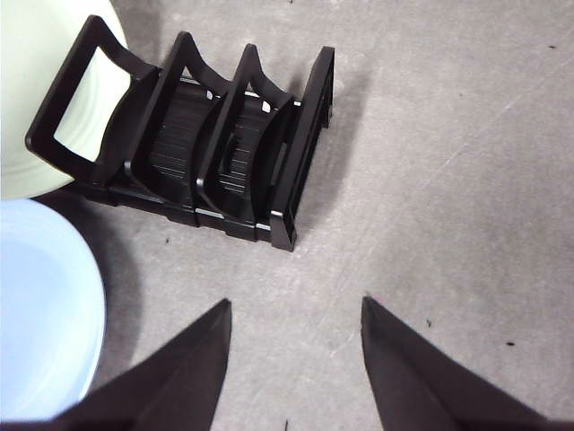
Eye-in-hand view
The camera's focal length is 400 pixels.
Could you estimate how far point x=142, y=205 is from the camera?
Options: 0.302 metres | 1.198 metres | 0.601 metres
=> 0.302 metres
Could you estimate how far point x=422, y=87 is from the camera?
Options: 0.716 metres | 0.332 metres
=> 0.332 metres
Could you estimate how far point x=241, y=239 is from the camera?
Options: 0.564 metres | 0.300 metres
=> 0.300 metres
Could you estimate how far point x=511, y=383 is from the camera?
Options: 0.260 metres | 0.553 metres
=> 0.260 metres
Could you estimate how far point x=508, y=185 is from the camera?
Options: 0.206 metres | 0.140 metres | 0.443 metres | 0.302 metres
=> 0.302 metres
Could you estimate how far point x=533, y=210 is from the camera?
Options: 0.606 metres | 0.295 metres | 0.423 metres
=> 0.295 metres
